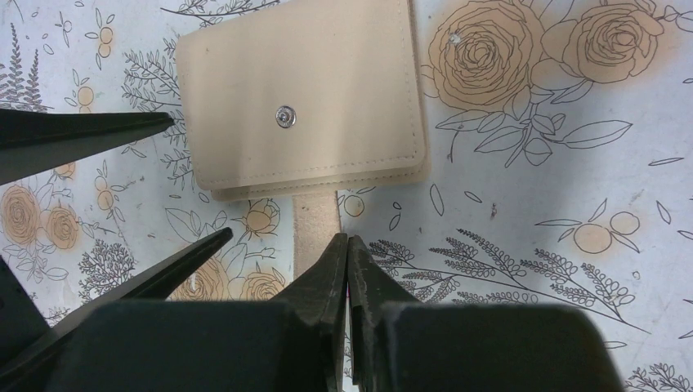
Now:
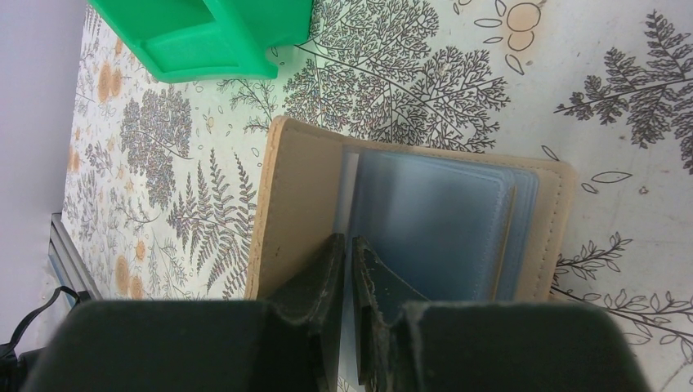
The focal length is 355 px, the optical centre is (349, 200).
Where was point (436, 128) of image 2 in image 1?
out of view
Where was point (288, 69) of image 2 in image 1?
out of view
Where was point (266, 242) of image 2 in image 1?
moved
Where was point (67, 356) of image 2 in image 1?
on the gripper
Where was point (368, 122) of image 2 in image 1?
out of view
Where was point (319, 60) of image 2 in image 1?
out of view
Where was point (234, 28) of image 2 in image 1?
out of view
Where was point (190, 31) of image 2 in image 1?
out of view
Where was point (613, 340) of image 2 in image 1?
on the gripper
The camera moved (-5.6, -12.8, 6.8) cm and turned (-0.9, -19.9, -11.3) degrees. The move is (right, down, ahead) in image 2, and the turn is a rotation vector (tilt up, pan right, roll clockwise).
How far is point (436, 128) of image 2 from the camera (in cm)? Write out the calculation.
Same point in image 1: out of view, so can't triangulate
Depth by eye ≈ 13.9 cm
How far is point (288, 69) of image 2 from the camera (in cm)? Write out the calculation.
Same point in image 1: out of view, so can't triangulate
Depth by eye ≈ 19.6 cm
